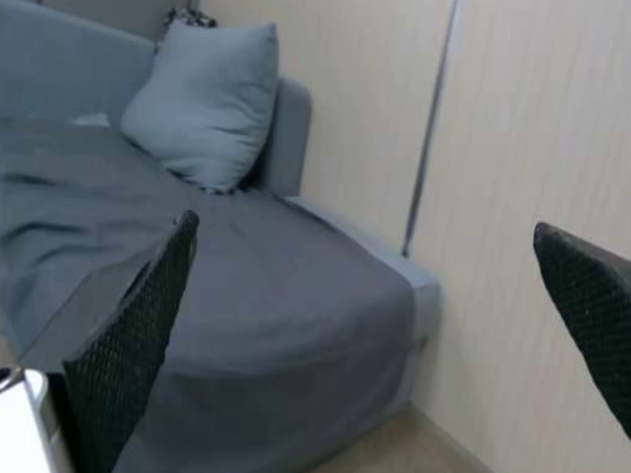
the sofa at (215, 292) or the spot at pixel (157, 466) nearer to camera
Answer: The spot at pixel (157, 466), it seems.
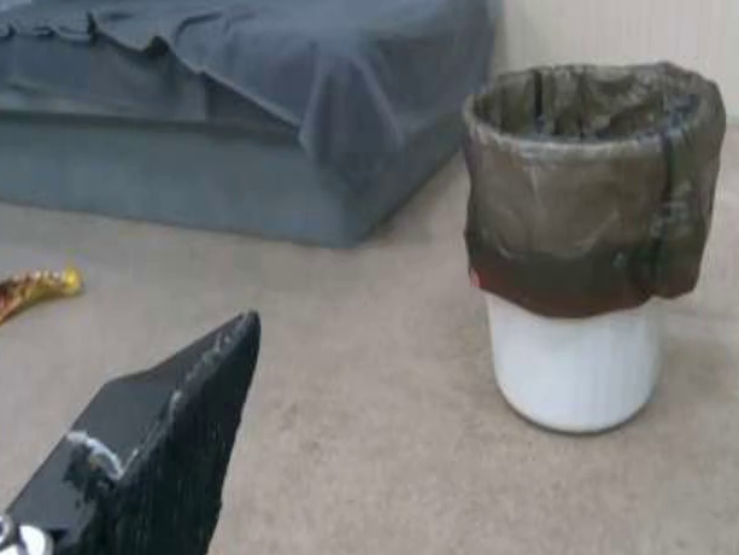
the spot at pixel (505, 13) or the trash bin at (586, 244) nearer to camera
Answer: The trash bin at (586, 244), it seems.
